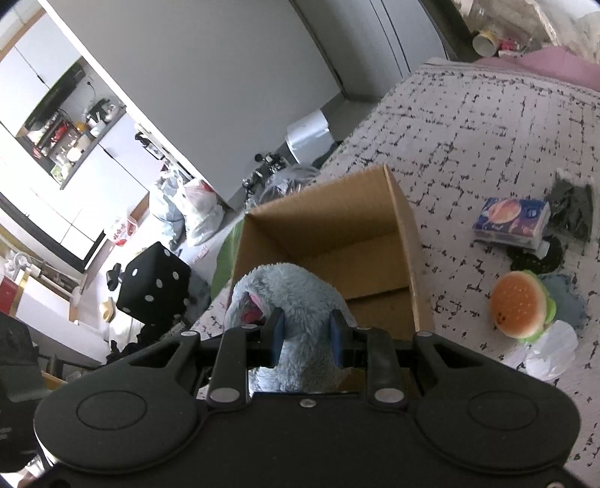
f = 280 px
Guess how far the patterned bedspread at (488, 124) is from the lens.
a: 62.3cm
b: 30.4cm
b
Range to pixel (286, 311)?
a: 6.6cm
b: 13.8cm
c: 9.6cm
b
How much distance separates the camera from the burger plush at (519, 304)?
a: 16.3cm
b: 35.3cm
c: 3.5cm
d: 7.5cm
a
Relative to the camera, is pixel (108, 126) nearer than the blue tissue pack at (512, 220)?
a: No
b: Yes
a
